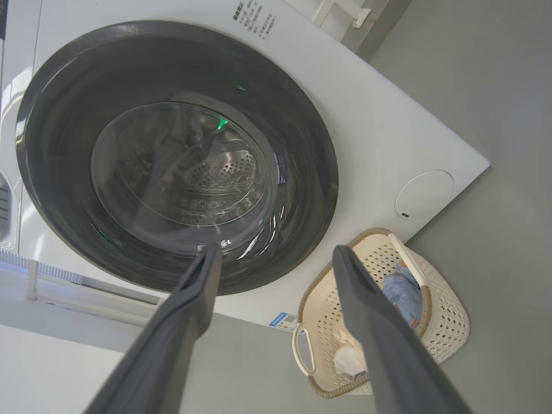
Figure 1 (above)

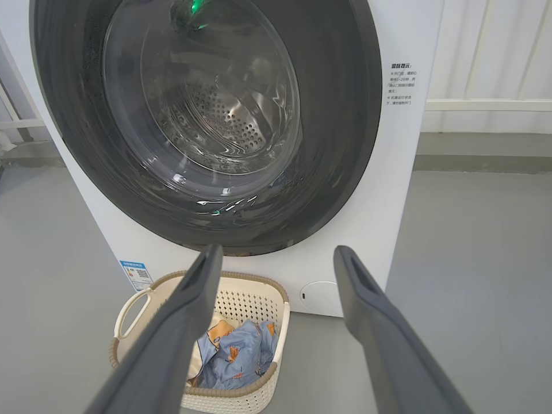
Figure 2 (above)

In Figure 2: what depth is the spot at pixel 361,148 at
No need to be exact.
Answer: It's roughly 13 inches from the lens.
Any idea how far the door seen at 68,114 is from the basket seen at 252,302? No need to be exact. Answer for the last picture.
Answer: roughly 18 inches
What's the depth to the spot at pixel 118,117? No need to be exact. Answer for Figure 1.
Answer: The spot at pixel 118,117 sits about 15 inches away.
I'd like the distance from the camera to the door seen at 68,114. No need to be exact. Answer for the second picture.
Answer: 16 inches from the camera.
